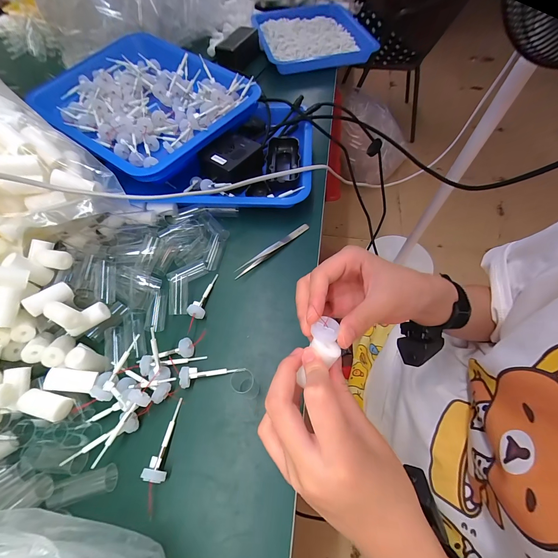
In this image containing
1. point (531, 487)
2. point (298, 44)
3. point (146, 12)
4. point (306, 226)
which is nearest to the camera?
point (531, 487)

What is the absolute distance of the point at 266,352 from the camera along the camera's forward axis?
0.986ft

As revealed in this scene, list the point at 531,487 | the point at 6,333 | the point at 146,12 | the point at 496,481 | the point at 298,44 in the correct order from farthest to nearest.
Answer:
the point at 298,44 > the point at 146,12 > the point at 6,333 > the point at 496,481 > the point at 531,487

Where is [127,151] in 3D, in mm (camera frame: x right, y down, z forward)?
(-220, -185, 386)

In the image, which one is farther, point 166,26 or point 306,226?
point 166,26

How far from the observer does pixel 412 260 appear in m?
1.181

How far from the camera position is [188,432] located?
10.28 inches

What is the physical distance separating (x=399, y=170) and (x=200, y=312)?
1.551 m

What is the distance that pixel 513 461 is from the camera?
228 mm

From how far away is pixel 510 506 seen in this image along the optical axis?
8.75 inches

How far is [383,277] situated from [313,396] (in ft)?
0.377

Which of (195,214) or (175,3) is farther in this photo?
(175,3)

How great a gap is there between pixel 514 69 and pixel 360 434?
80.7 cm

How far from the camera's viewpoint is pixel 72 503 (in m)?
0.227

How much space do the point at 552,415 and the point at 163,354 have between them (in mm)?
357

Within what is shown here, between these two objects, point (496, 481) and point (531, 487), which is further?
point (496, 481)

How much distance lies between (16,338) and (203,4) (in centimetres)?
85.9

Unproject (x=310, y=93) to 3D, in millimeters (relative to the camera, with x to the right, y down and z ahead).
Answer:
(74, -442, 633)

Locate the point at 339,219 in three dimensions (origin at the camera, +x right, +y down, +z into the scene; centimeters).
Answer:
(32.0, -31.4, 140.6)

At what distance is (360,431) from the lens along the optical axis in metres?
0.174

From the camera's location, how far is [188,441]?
25.8 cm

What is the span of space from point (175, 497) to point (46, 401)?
0.492 ft

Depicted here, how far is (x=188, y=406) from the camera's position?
0.887ft
